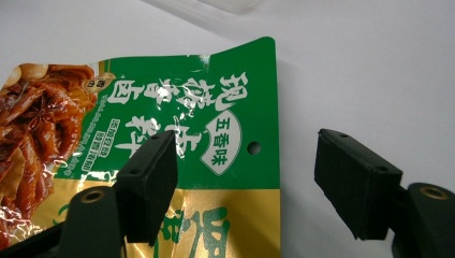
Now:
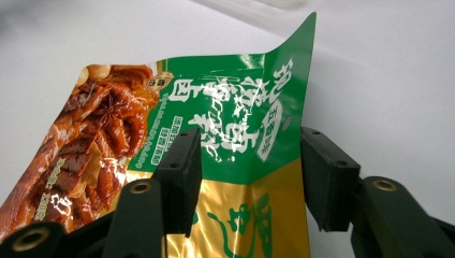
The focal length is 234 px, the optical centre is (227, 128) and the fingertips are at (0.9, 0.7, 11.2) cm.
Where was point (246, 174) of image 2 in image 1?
[185, 178]
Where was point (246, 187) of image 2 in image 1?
[181, 192]
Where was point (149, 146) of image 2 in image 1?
[81, 151]
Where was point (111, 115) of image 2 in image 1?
[41, 118]
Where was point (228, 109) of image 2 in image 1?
[168, 110]
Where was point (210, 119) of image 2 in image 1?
[149, 121]
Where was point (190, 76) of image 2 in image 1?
[132, 77]
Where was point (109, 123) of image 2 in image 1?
[39, 126]
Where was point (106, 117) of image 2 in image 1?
[36, 121]
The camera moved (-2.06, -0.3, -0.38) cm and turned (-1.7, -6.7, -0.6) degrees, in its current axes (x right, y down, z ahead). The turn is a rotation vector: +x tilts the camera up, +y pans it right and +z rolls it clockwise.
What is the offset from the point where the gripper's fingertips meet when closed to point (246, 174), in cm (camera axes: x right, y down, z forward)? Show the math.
Match in image 1: (185, 178)
Lens distortion: small
Corrected for the turn = (185, 178) rotated by (1.7, 6.7, 0.6) degrees = (212, 170)
Disparity in x = 212 - 246 = -34 px
Pixels from centre = 212 - 227 = -15 px
Depth = (focal length * move right - pixels from centre * move ahead) / disparity = (234 * (-2.06) - (-15) * (-0.38)) / (-34) = (-482.04 - 5.7) / (-34) = -487.74 / (-34) = 14.3 cm
Right of the camera = (x - centre x) * depth / focal length = (246 - 227) * 14.3 / 234 = 1.2 cm
Down from the camera = (y - centre y) * depth / focal length = (174 - 128) * 14.3 / 234 = 2.8 cm
Offset = (right, down, depth) - fingertips = (1.2, 2.8, 14.3) - (0.9, 0.7, 11.2) = (0.3, 2.1, 3.1) cm
Between the fingers? no
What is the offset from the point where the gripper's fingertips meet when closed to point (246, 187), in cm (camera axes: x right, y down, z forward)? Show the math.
Match in image 1: (181, 192)
Lens distortion: small
Corrected for the turn = (181, 192) rotated by (1.7, 6.7, 0.6) degrees = (209, 183)
Disparity in x = 209 - 246 = -37 px
Pixels from centre = 209 - 227 = -18 px
Depth = (focal length * move right - pixels from centre * move ahead) / disparity = (234 * (-2.06) - (-18) * (-0.38)) / (-37) = (-482.04 - 6.84) / (-37) = -488.88 / (-37) = 13.2 cm
Right of the camera = (x - centre x) * depth / focal length = (246 - 227) * 13.2 / 234 = 1.1 cm
Down from the camera = (y - centre y) * depth / focal length = (187 - 128) * 13.2 / 234 = 3.3 cm
Offset = (right, down, depth) - fingertips = (1.1, 3.3, 13.2) - (0.9, 0.7, 11.2) = (0.2, 2.6, 2.0) cm
Between the fingers? no
